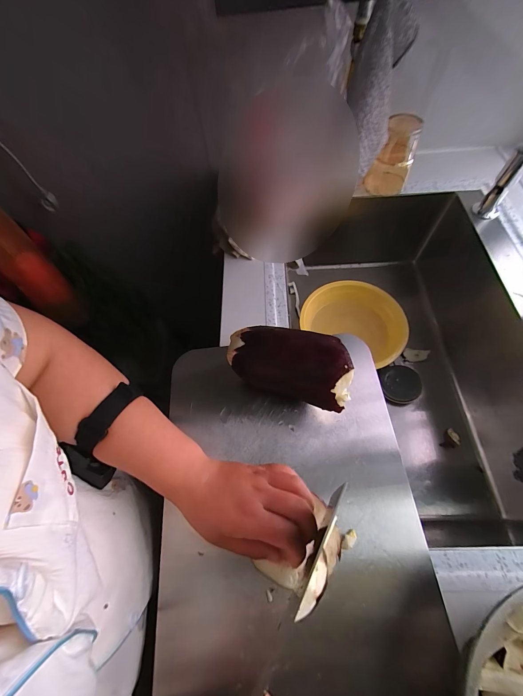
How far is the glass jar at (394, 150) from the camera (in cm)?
55.7
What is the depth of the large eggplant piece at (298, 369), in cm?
38.5
